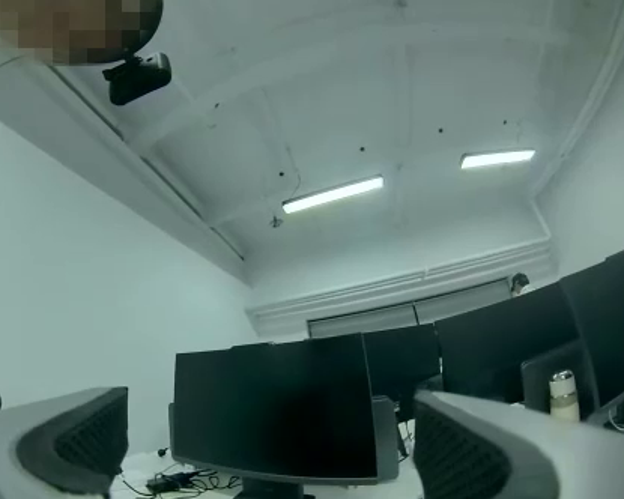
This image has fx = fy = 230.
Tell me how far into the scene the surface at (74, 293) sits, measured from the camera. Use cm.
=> ~90.4 centimetres.
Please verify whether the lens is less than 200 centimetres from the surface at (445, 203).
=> No.
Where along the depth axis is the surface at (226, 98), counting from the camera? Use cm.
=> ~189.2 centimetres.
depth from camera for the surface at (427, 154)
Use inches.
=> ~117.5 inches.
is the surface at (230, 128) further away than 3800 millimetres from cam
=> No.
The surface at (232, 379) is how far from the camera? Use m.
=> ~0.482 metres.
